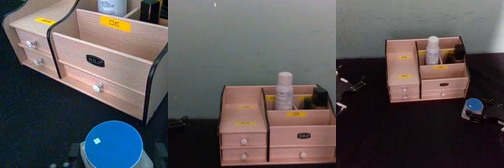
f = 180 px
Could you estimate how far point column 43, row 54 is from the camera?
329 mm.

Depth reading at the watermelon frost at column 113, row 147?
159 mm.

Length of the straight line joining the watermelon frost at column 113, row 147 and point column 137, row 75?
92 mm.

